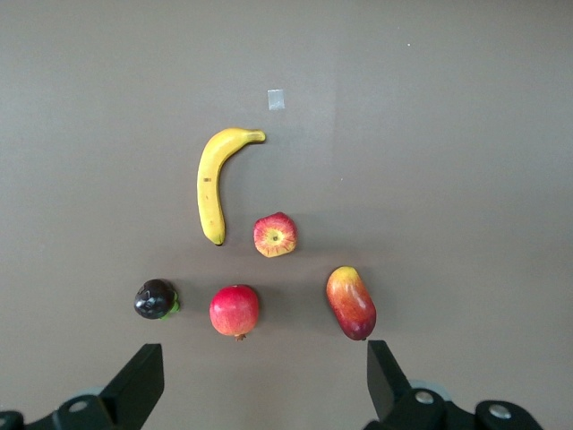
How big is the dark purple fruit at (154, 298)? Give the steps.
Real span ≈ 6.2 cm
Endpoints: (146, 282), (164, 317)
Span in pixels = √((164 − 146)² + (317 − 282)²) = 39 px
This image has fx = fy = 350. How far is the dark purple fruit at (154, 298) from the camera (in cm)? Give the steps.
Depth = focal length × real span / span in pixels = 350 × 6.2 / 39 = 55.6 cm
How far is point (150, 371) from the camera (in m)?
0.139
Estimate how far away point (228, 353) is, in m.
0.601
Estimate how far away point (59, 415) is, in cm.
9.8
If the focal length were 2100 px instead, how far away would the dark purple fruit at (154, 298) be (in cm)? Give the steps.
Depth = focal length × real span / span in pixels = 2100 × 6.2 / 39 = 333.8 cm
